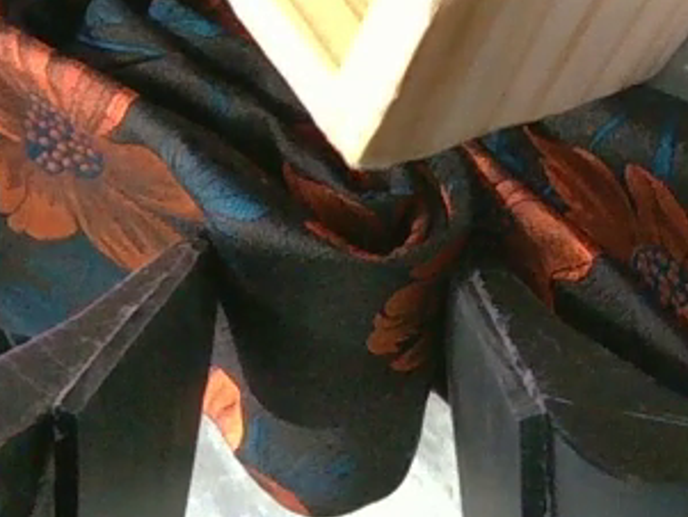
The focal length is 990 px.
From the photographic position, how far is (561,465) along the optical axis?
0.065 metres

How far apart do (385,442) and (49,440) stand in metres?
0.072

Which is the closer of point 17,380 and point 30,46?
point 17,380

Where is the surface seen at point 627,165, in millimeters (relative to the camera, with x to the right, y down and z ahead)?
(34, -11, 117)

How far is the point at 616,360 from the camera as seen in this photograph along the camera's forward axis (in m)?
0.096

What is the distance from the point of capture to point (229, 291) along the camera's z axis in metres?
0.134

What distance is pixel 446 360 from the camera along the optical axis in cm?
13.3

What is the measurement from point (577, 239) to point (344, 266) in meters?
0.030

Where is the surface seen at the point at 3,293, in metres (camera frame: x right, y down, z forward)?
(-0.058, 0.006, 0.171)

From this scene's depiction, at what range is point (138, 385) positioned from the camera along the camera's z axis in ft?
0.326

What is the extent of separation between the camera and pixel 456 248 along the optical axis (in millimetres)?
126

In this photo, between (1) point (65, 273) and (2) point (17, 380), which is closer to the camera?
(2) point (17, 380)

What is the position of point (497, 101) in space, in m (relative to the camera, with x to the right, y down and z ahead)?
(0.015, -0.016, 0.098)

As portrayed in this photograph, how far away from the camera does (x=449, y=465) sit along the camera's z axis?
0.602ft

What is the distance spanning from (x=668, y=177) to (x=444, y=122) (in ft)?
0.106

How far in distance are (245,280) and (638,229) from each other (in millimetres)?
50

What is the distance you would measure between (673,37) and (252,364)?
6.9 centimetres

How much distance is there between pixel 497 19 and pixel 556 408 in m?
0.033

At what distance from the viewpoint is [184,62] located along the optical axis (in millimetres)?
137

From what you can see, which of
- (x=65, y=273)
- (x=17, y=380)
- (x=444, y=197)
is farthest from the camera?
(x=65, y=273)

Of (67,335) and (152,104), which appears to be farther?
(152,104)

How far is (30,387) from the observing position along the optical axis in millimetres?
91

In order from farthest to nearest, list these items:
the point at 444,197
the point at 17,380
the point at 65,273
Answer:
1. the point at 65,273
2. the point at 444,197
3. the point at 17,380
